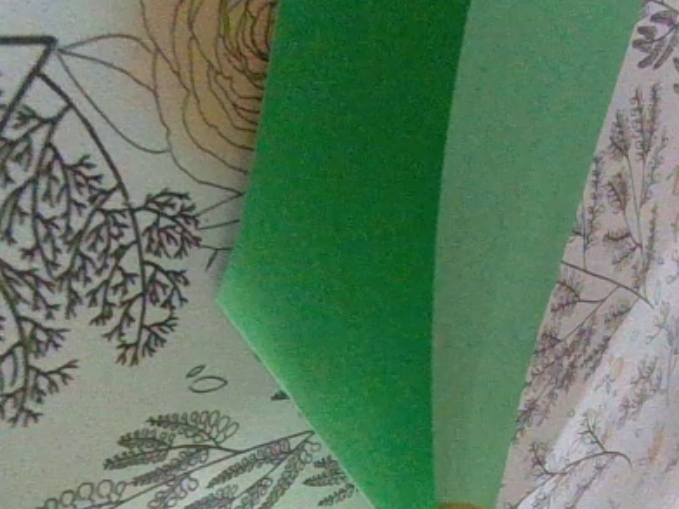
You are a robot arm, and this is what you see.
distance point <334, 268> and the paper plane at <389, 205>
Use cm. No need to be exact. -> 1 cm.
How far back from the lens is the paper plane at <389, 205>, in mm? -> 86 mm.
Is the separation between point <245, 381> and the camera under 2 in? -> No.
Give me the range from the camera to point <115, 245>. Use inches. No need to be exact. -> 3 in.
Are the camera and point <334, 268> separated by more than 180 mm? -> No.
